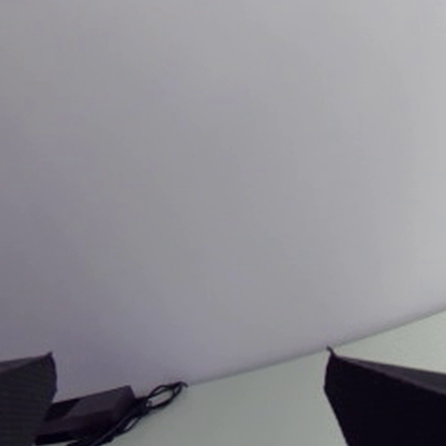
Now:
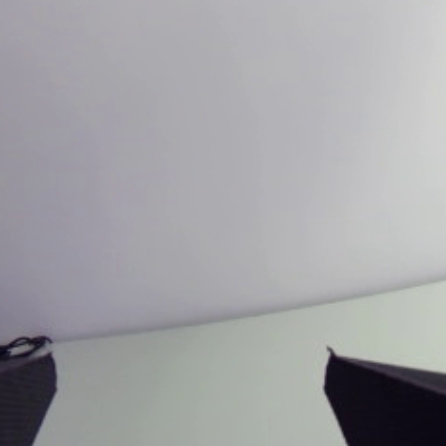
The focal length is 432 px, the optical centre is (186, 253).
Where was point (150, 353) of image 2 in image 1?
[280, 388]
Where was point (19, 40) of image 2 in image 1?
[99, 113]
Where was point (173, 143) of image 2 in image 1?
[269, 189]
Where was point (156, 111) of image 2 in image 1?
[247, 161]
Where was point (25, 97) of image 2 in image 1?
[119, 167]
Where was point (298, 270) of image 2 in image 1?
[402, 287]
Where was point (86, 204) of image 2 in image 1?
[198, 258]
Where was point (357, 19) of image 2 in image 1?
[415, 33]
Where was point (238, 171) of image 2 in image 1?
[334, 206]
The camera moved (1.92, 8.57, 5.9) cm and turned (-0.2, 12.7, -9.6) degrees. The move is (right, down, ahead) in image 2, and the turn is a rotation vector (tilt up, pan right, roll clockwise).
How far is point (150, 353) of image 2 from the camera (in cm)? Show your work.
In image 1: (280, 388)
Lens distortion: too large to triangulate
Depth by eye ~ 69.8 cm
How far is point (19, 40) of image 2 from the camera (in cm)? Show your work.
In image 1: (99, 113)
Lens distortion: too large to triangulate
Depth by eye ~ 72.7 cm
